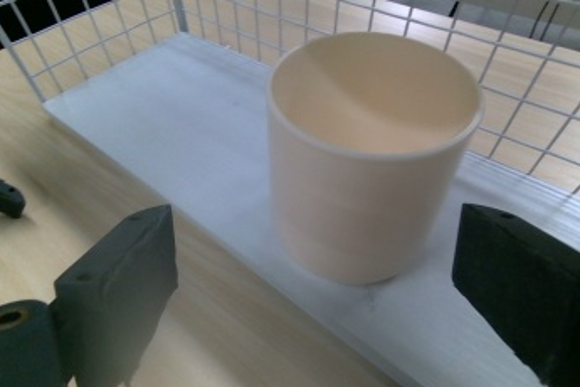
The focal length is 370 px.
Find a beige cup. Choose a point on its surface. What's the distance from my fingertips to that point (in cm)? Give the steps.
Where the fingertips would meet: at (310, 222), depth ≈ 11.2 cm
Beige cup: at (375, 98), depth ≈ 17.9 cm
Ahead = object depth − fingertip depth = 17.9 − 11.2 = 6.7 cm
Right of the fingertips ≈ 3.7 cm
Down from the fingertips ≈ -5.7 cm
Total distance = √(ahead² + right² + down²) = √(6.7² + 3.7² + (-5.7)²) = 9.5 cm
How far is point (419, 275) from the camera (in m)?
0.188
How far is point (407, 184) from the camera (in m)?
0.124
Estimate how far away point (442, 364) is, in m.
0.160
